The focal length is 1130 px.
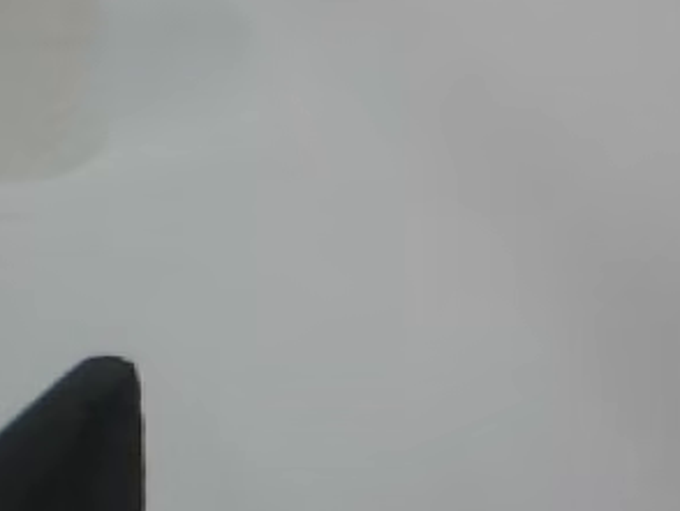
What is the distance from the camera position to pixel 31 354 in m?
0.303

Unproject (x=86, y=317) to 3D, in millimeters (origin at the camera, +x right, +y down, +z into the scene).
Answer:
(-67, 16, 312)

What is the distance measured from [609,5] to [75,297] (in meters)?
0.237

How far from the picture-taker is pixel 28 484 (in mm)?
93

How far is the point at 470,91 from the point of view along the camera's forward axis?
1.276 ft

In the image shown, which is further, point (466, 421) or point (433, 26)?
point (433, 26)

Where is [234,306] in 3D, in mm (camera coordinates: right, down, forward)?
(-28, 14, 314)

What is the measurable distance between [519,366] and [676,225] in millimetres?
78

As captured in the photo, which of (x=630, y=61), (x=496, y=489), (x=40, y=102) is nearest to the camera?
(x=496, y=489)

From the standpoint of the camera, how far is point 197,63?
403mm

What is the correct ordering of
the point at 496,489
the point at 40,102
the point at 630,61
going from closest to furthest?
the point at 496,489
the point at 40,102
the point at 630,61

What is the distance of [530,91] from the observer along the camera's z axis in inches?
15.31

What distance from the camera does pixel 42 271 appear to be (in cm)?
32.5

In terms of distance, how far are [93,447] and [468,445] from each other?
18.2 centimetres

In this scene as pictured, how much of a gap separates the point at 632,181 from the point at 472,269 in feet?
0.221

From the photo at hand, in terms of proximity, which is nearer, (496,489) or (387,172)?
(496,489)

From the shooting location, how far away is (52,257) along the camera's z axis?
330mm

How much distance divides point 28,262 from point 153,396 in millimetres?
65

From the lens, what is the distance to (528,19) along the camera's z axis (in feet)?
1.395

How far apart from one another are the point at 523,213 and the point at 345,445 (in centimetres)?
10.0

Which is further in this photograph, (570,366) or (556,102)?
(556,102)

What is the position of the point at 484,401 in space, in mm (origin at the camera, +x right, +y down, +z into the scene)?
(36, 36, 288)

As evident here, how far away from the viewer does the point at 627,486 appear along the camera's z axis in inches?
10.56
